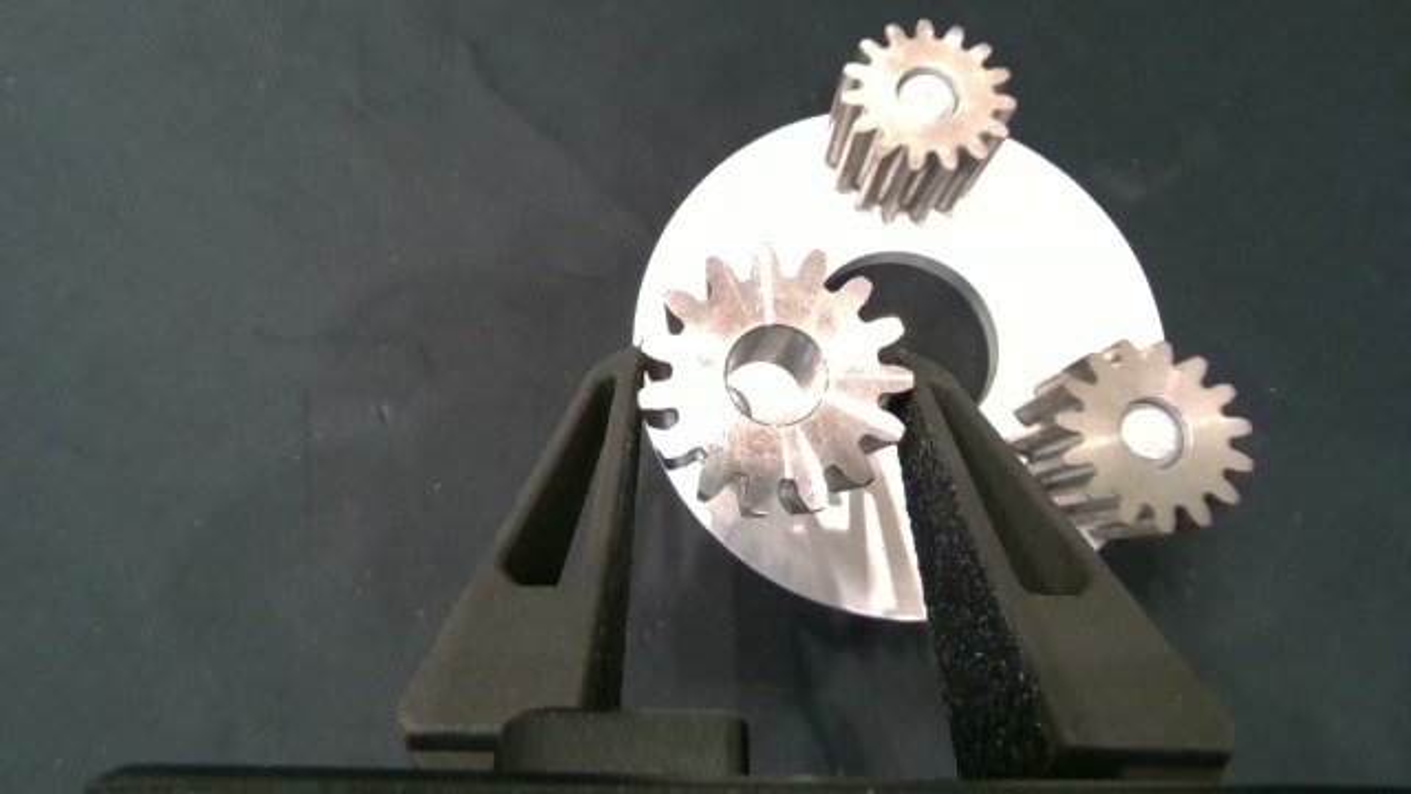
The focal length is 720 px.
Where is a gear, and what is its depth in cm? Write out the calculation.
Pixel: (918, 131)
Opposite edges: (842, 75), (984, 165)
Apparent size = √((984 - 842)² + (165 - 75)²) = 168 px
True size ≈ 4.1 cm
Depth = focal length · true size / apparent size = 720 · 4.1 / 168 = 17.6 cm
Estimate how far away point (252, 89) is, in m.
0.214
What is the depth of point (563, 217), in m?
0.204
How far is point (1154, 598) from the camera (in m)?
0.179
